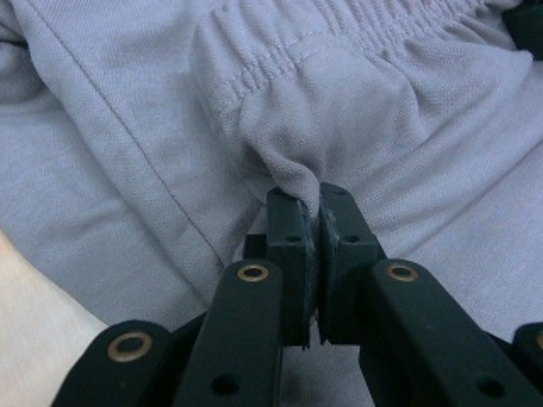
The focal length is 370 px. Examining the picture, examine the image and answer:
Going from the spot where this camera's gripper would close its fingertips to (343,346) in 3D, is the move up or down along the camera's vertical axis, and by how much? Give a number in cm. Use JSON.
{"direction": "down", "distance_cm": 2.6}

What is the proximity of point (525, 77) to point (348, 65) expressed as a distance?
0.250 ft

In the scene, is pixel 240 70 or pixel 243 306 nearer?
pixel 243 306

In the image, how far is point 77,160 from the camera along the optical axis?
0.349 ft

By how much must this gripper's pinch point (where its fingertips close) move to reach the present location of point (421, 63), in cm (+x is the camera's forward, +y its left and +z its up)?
(1.3, -4.2, 5.6)

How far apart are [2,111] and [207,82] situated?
6.7 centimetres

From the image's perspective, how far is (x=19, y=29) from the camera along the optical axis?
0.11 meters

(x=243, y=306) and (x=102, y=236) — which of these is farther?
(x=102, y=236)

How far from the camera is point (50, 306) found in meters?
0.11

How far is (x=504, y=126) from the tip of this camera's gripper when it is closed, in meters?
0.07

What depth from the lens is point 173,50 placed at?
125 mm

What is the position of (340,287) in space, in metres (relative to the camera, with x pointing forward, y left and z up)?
(0.077, -0.014, -0.018)

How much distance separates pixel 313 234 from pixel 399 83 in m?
0.06

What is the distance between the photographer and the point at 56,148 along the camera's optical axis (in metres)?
0.11

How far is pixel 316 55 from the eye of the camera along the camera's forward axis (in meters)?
0.10

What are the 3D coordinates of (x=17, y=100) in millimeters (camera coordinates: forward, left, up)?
(115, 80, 32)

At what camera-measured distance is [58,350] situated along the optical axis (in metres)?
0.10

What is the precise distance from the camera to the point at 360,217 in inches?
3.35

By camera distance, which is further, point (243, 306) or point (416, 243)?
point (416, 243)

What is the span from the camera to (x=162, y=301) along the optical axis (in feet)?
0.30

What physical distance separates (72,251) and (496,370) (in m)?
0.10

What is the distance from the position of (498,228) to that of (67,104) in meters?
0.13

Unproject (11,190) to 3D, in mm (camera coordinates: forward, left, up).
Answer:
(102, 72, 4)

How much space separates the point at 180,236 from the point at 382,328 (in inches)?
2.18

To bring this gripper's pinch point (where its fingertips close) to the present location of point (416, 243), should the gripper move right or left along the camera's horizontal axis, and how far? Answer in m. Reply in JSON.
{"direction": "right", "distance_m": 0.030}
